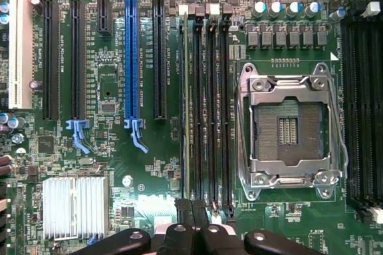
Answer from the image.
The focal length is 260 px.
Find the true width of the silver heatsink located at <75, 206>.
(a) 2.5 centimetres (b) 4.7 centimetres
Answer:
b
